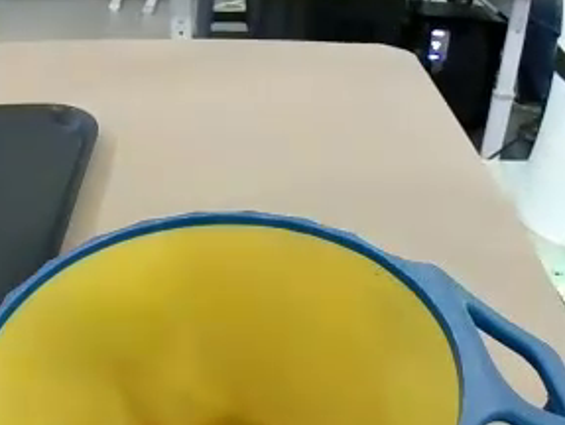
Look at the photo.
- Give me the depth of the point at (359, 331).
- 133 millimeters
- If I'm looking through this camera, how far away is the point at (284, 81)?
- 676 millimeters
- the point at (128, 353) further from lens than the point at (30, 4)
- No
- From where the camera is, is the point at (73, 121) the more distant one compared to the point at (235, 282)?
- Yes
